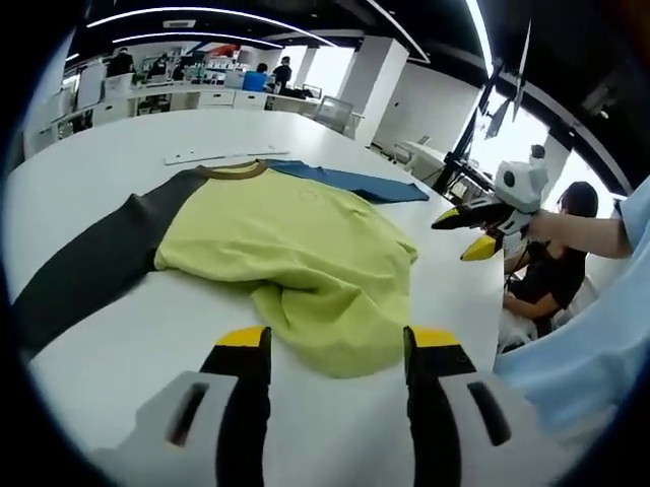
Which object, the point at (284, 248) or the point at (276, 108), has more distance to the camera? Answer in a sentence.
The point at (276, 108), it's more distant.
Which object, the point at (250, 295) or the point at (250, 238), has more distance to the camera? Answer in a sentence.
The point at (250, 238), it's more distant.
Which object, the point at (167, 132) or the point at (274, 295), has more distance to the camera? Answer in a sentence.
The point at (167, 132), it's more distant.
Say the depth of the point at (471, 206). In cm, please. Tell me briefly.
27 cm, roughly.
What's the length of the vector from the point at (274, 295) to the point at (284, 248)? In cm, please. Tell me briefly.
Estimated: 5 cm.
